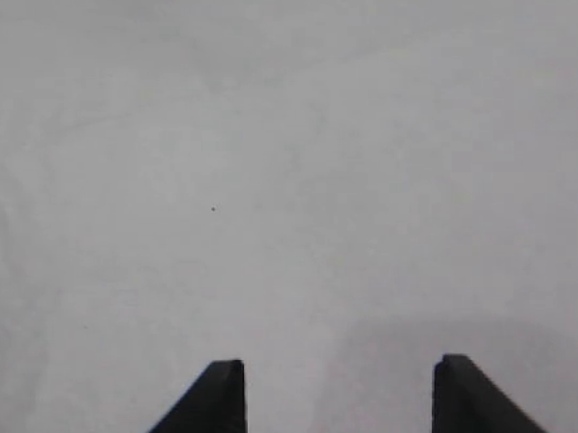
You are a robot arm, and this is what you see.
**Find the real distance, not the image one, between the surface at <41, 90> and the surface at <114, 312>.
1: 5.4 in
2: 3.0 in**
1: 5.4 in

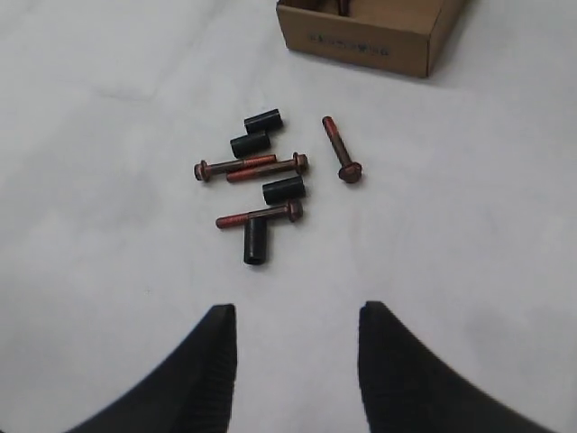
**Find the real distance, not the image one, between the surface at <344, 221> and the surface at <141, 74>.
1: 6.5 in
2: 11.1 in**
2: 11.1 in

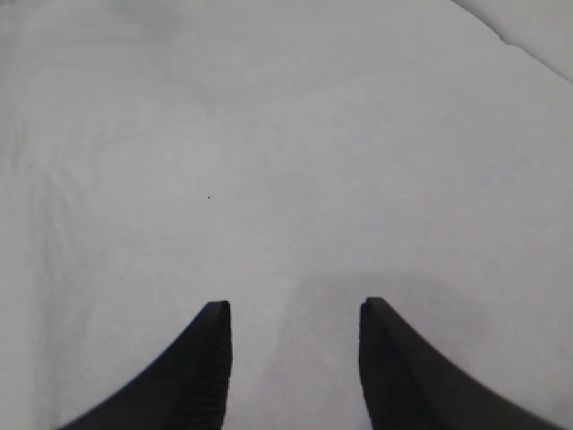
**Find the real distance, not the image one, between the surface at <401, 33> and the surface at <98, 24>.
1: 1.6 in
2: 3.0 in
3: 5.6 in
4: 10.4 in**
4: 10.4 in

